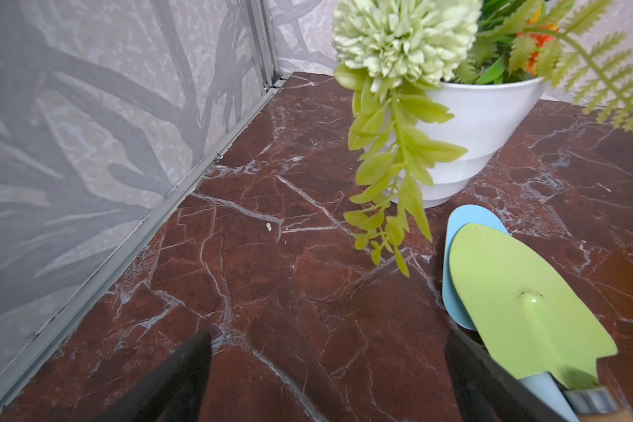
Would lifting the white flower pot near (x=477, y=120) straight up in the picture leave it on the right side of the image?
yes
A caption banner slides in from one edge of the photo. From which edge, bottom or top, must it come to cover the blue scoop near (x=470, y=215) before the green trowel near (x=521, y=303)?
top
